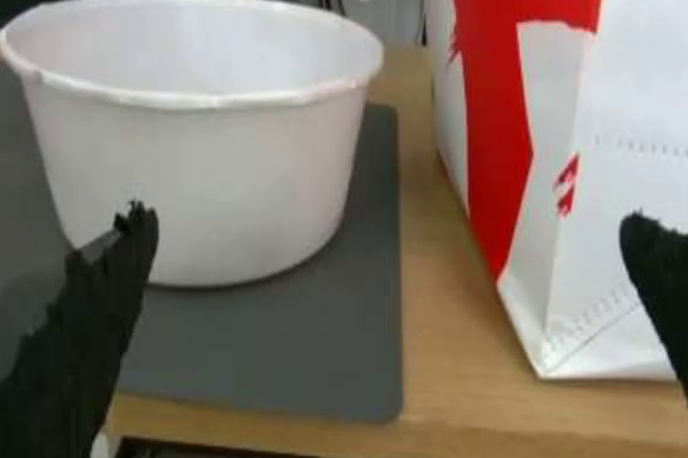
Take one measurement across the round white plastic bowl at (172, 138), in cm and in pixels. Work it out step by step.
Real span ≈ 17.8 cm
Opposite edges: (37, 136), (356, 143)
Span in the image = √((356 − 37)² + (143 − 136)²) = 319 px
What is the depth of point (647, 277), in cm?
11.7
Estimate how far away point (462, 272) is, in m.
0.368
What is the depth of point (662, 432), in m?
0.273
